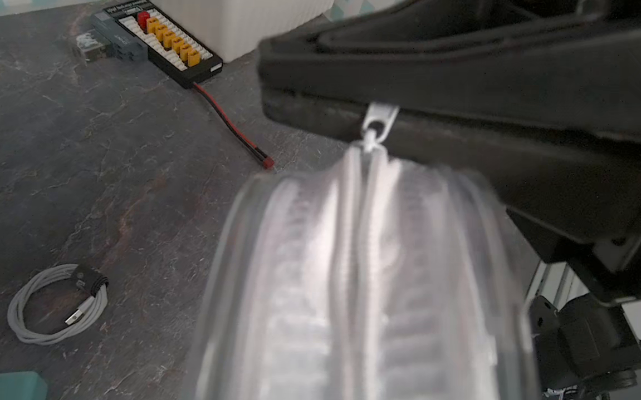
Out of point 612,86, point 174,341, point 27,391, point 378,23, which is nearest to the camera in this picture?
point 612,86

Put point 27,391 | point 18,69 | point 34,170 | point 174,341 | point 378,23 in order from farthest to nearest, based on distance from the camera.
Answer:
point 18,69
point 34,170
point 174,341
point 27,391
point 378,23

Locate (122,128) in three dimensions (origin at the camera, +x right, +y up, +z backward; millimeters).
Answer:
(-222, 76, -463)

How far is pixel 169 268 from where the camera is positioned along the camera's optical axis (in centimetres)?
39.0

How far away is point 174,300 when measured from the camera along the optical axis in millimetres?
374

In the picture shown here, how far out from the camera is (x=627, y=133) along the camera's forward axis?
0.063 meters

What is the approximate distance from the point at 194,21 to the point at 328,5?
0.287 meters

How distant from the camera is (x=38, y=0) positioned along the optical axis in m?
0.558

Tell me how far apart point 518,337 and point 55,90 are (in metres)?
0.538

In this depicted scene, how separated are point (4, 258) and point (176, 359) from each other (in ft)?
0.547

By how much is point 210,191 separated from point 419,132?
0.404 m

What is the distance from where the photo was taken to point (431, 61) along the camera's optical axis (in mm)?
66

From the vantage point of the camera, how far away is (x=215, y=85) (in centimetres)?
54.8

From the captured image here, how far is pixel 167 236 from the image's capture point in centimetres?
40.7

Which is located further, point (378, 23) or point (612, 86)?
point (378, 23)

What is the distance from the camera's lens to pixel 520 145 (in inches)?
2.82

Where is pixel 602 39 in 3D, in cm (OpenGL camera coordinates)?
(4.6, 2.5, -5.7)

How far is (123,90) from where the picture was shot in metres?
0.494

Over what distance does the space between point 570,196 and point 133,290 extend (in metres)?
0.379

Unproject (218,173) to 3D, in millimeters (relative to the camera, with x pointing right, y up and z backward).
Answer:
(-118, 29, -469)

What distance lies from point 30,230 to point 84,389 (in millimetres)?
148

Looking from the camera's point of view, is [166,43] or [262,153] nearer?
[262,153]

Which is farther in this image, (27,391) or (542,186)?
(27,391)
